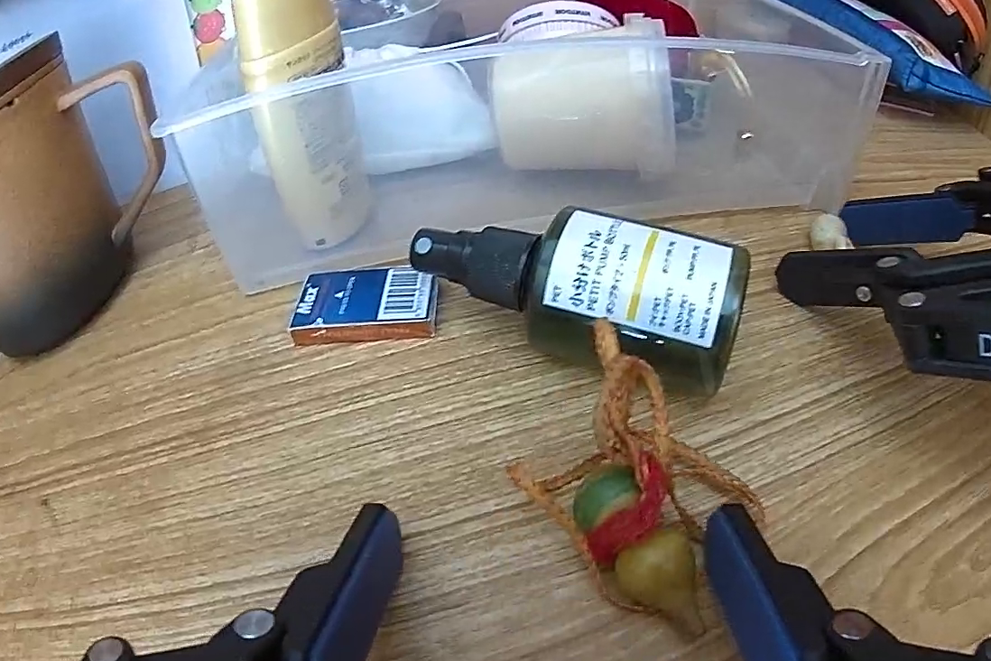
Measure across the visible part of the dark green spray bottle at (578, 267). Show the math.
Actual span ≈ 3.9 cm
Opposite edges: (556, 355), (593, 211)
Span in pixels = √((593 - 556)² + (355 - 211)²) = 149 px
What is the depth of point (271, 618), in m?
0.072
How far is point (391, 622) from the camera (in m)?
0.111
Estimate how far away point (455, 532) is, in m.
0.127
